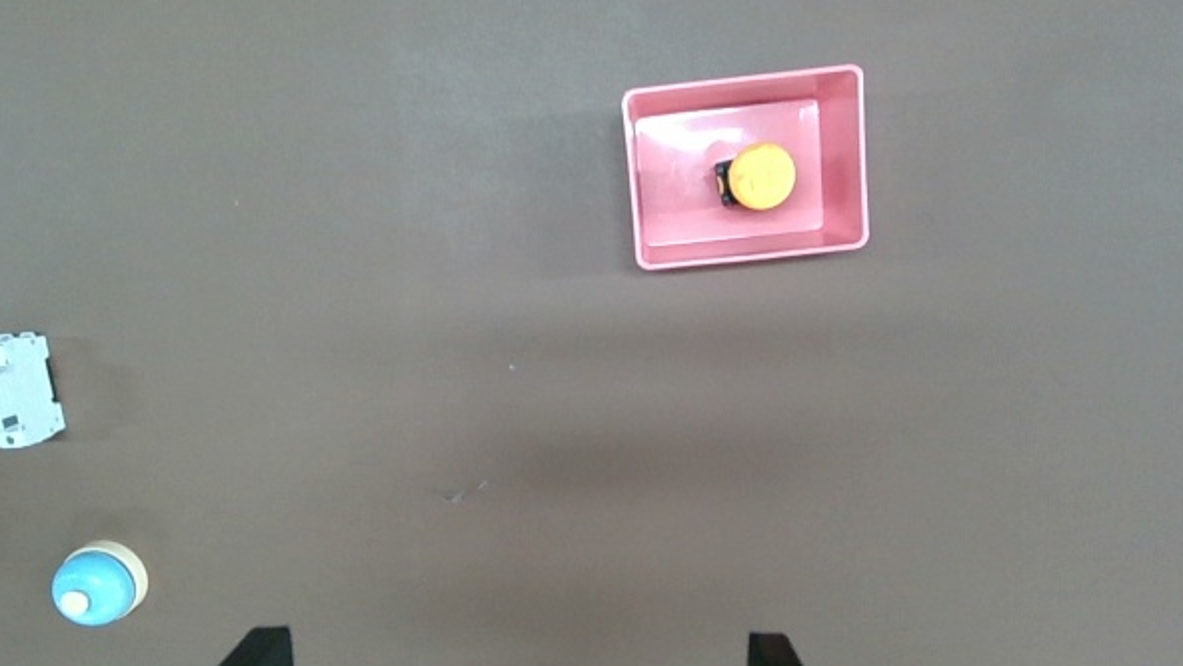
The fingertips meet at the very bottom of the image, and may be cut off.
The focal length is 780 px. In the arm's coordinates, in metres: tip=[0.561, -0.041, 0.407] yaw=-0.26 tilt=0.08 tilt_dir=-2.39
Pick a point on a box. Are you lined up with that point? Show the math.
Box: at (846, 149)
Going straight down, the gripper lands at: (582, 349)
Error right in the picture ≈ 0.171 m
Error up in the picture ≈ 0.135 m
Picture right, in the arm's axes = (cos(yaw), sin(yaw)) = (cos(-0.26), sin(-0.26)) = (0.966, -0.257)
Picture up, in the arm's axes = (-sin(yaw), cos(yaw)) = (0.257, 0.966)
Move = error right * picture right + error up * picture up = 0.171 * (0.966, -0.257) + 0.135 * (0.257, 0.966) = (0.200, 0.086) m
Target = tip + move = (0.561, -0.041) + (0.200, 0.086) = (0.761, 0.045) m
Length of the move = sqrt(0.200^2 + 0.086^2) = 0.218 m
Lined up (within 0.02 m)? 0.218 >= 0.02, so no
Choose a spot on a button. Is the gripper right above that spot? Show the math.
Button: at (762, 179)
Going straight down, the gripper lands at: (582, 349)
Error right in the picture ≈ 0.111 m
Error up in the picture ≈ 0.114 m
Picture right, in the arm's axes = (cos(yaw), sin(yaw)) = (cos(-0.26), sin(-0.26)) = (0.966, -0.257)
Picture up, in the arm's axes = (-sin(yaw), cos(yaw)) = (0.257, 0.966)
Move = error right * picture right + error up * picture up = 0.111 * (0.966, -0.257) + 0.114 * (0.257, 0.966) = (0.137, 0.082) m
Target = tip + move = (0.561, -0.041) + (0.137, 0.082) = (0.698, 0.041) m
Length of the move = sqrt(0.137^2 + 0.082^2) = 0.160 m
Lined up (within 0.02 m)? 0.160 >= 0.02, so no
